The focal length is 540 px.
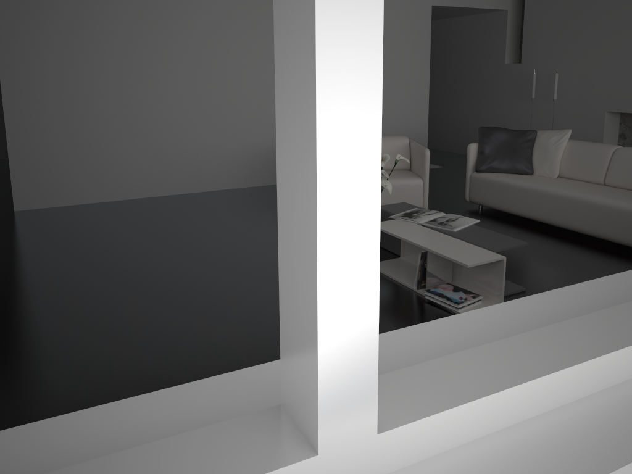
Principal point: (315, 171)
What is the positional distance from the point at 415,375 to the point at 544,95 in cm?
755

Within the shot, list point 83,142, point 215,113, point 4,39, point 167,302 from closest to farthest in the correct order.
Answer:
1. point 167,302
2. point 4,39
3. point 83,142
4. point 215,113

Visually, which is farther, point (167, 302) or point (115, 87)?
point (115, 87)

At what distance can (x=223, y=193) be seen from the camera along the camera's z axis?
248 inches

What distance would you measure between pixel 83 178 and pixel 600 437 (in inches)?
228

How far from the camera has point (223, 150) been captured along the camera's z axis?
6414mm

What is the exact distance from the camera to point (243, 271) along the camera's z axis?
381 cm

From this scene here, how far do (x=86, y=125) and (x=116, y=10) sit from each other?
1.24 meters

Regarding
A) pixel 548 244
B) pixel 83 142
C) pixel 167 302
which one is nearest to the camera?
pixel 167 302

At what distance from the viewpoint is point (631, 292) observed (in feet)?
4.02

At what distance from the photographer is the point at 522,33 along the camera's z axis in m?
8.17

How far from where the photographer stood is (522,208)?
16.1 ft

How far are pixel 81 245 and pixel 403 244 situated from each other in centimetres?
258

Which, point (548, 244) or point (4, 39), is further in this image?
point (4, 39)

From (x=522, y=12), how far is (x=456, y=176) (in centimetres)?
290

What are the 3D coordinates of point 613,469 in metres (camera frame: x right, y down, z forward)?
(0.37, 0.37, 0.68)

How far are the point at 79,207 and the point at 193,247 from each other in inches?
79.7

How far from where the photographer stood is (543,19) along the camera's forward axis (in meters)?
7.47

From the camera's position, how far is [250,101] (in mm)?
6469

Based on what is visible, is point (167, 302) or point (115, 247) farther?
point (115, 247)

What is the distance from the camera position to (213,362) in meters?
2.61

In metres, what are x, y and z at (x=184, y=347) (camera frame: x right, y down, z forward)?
(-0.67, 0.89, 2.76)

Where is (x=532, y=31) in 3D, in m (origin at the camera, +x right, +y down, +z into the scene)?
(3.05, -1.97, 7.65)
